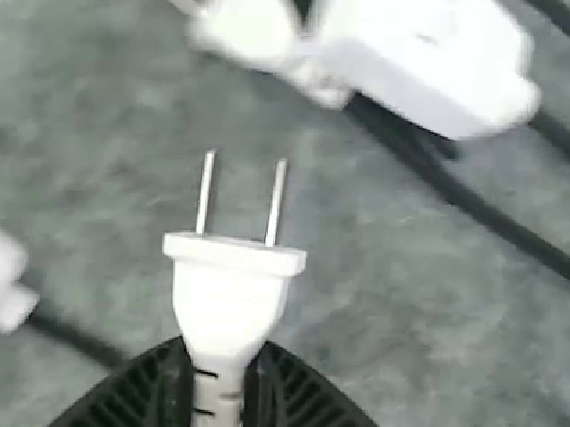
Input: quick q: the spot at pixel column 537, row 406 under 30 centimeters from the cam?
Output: yes
